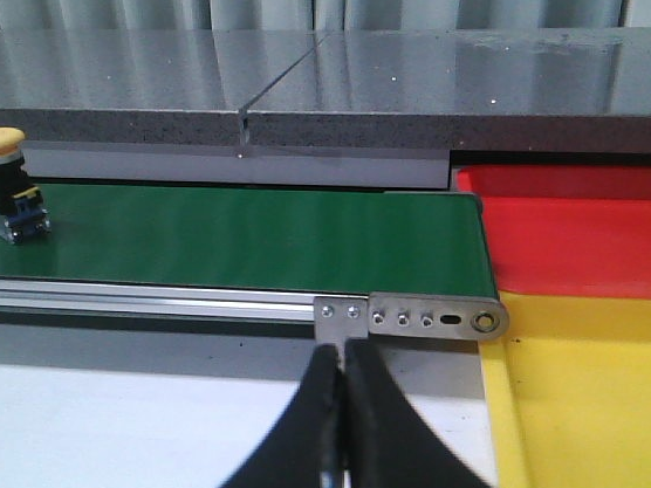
the metal bracket near (412, 315) depth:
34.0 centimeters
depth excess of point (172, 128) over point (390, 398):
54.3 centimeters
sensor-to-yellow tray near (611, 420) distance:
33.6 centimeters
the red tray near (600, 238) compared to point (278, 96), nearer:
the red tray near (600, 238)
